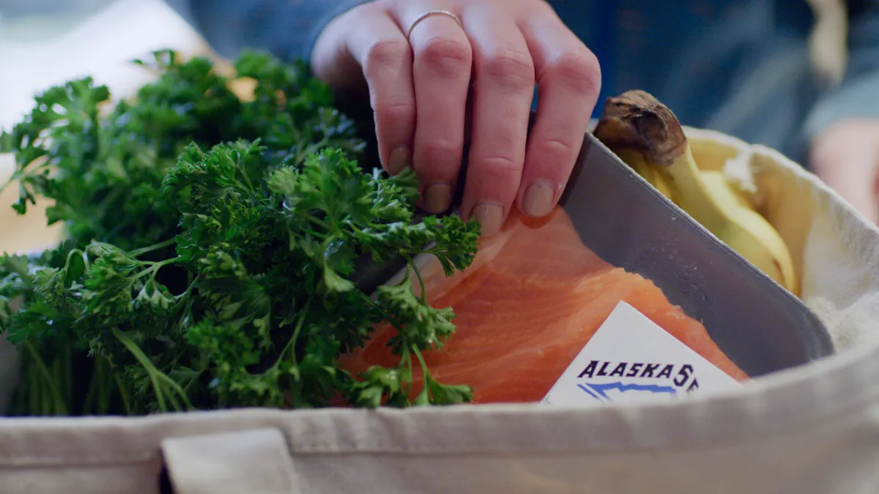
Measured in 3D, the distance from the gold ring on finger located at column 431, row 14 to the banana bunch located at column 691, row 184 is 130 millimetres.
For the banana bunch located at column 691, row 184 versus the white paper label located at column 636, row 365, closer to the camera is the white paper label.
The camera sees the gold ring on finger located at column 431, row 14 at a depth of 322 millimetres.
